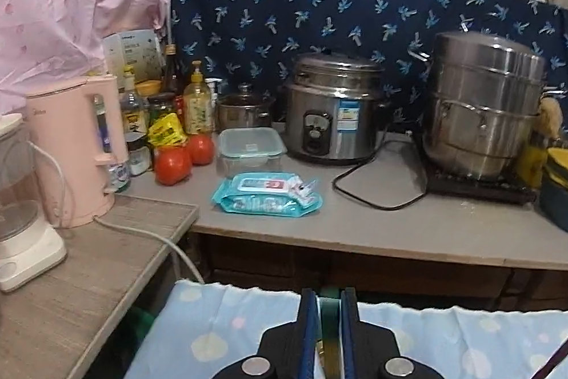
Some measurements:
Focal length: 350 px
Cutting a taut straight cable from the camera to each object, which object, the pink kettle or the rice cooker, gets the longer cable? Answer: The rice cooker.
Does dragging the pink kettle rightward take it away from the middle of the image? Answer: No.
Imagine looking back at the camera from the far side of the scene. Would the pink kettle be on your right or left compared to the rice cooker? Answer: Right.
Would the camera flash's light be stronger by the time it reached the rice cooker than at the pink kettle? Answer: No.
